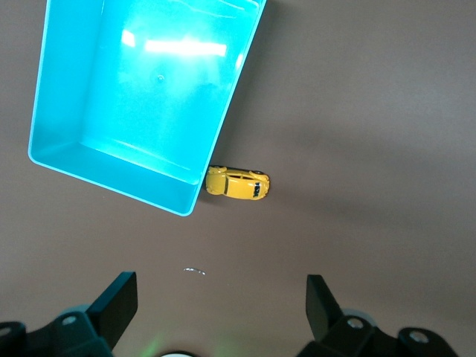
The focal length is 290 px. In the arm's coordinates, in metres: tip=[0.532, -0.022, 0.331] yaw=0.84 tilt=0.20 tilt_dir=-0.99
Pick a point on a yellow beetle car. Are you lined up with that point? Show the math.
Yellow beetle car: pixel (240, 184)
Where the gripper would land: (243, 163)
Error right in the picture ≈ -0.005 m
Error up in the picture ≈ -0.027 m
Picture right, in the arm's axes = (cos(yaw), sin(yaw)) = (cos(0.84), sin(0.84)) = (0.667, 0.745)
Picture up, in the arm's axes = (-sin(yaw), cos(yaw)) = (-0.745, 0.667)
Move = error right * picture right + error up * picture up = -0.005 * (0.667, 0.745) + (-0.027) * (-0.745, 0.667) = (0.017, -0.022) m
Goal = tip + move = (0.532, -0.022) + (0.017, -0.022) = (0.549, -0.044) m
Length of the move = sqrt(0.017^2 + (-0.022)^2) = 0.028 m
Lined up (within 0.02 m)? 0.028 >= 0.02, so no
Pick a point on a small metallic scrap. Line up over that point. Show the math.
Small metallic scrap: pixel (186, 269)
Where the gripper would land: (243, 163)
Error right in the picture ≈ -0.116 m
Error up in the picture ≈ -0.213 m
Picture right, in the arm's axes = (cos(yaw), sin(yaw)) = (cos(0.84), sin(0.84)) = (0.667, 0.745)
Picture up, in the arm's axes = (-sin(yaw), cos(yaw)) = (-0.745, 0.667)
Move = error right * picture right + error up * picture up = -0.116 * (0.667, 0.745) + (-0.213) * (-0.745, 0.667) = (0.081, -0.228) m
Goal = tip + move = (0.532, -0.022) + (0.081, -0.228) = (0.613, -0.250) m
Length of the move = sqrt(0.081^2 + (-0.228)^2) = 0.242 m
Already lined up (within 0.02 m)? 0.242 >= 0.02, so no
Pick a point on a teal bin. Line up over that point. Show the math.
Teal bin: pixel (137, 74)
Where the gripper would land: (243, 163)
Error right in the picture ≈ -0.164 m
Error up in the picture ≈ 0.146 m
Picture right, in the arm's axes = (cos(yaw), sin(yaw)) = (cos(0.84), sin(0.84)) = (0.667, 0.745)
Picture up, in the arm's axes = (-sin(yaw), cos(yaw)) = (-0.745, 0.667)
Move = error right * picture right + error up * picture up = -0.164 * (0.667, 0.745) + 0.146 * (-0.745, 0.667) = (-0.218, -0.025) m
Goal = tip + move = (0.532, -0.022) + (-0.218, -0.025) = (0.314, -0.047) m
Length of the move = sqrt((-0.218)^2 + (-0.025)^2) = 0.219 m
Already lined up (within 0.02 m)? 0.219 >= 0.02, so no
